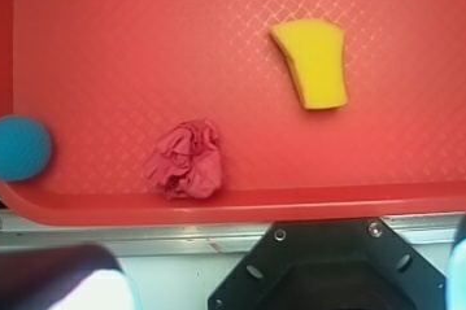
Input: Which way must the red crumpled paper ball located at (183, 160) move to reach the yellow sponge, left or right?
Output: Right
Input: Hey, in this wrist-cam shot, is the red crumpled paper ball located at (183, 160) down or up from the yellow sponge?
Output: Down
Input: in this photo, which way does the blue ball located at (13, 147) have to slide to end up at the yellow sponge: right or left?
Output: Right
